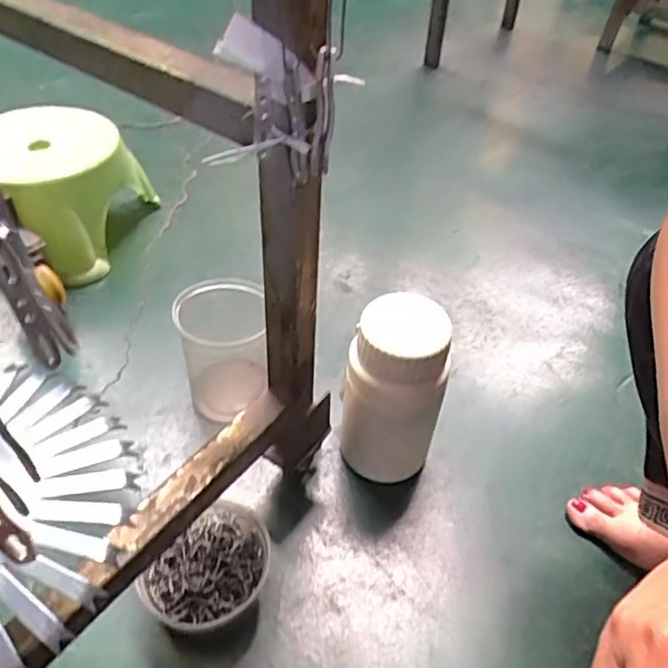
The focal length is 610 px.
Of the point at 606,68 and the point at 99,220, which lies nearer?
the point at 99,220

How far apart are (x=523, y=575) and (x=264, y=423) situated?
11.73 inches

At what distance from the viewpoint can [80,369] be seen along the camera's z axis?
0.767m

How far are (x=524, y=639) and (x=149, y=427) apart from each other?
1.450 feet

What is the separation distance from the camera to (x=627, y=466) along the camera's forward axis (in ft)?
2.290

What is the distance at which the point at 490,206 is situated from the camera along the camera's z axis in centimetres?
105.2

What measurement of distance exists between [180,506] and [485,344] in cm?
49.8

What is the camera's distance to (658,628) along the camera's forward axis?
0.602 feet

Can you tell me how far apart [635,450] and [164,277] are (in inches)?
26.09

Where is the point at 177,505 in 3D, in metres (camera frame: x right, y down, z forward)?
(-0.115, 0.126, 0.453)

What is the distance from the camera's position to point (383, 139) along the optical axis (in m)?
1.165

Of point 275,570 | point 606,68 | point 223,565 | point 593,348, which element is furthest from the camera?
point 606,68

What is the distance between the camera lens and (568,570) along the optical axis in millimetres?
597

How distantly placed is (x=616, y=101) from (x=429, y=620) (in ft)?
3.965

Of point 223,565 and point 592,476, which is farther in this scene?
point 592,476

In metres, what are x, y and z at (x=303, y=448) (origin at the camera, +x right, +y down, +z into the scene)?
(-0.029, 0.109, 0.585)

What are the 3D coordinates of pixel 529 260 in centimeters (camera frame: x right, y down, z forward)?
(30.4, -11.4, 95.6)

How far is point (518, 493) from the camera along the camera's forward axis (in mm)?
673

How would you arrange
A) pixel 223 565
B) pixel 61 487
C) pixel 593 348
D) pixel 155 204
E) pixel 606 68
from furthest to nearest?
pixel 606 68, pixel 155 204, pixel 593 348, pixel 223 565, pixel 61 487

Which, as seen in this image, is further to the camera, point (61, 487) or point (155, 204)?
point (155, 204)

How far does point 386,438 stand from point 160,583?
9.45 inches

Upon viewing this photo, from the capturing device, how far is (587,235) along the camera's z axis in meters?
0.996

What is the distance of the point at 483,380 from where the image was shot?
783 mm
